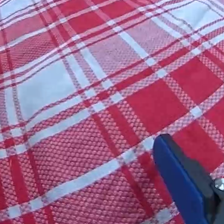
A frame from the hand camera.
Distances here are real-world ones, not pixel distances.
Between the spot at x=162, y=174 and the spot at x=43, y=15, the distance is 21 centimetres.
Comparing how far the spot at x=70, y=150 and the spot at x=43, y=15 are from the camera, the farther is the spot at x=43, y=15.
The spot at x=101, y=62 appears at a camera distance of 17 centimetres.
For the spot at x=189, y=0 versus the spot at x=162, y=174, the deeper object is the spot at x=189, y=0.
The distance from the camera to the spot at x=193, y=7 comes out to 21 centimetres.
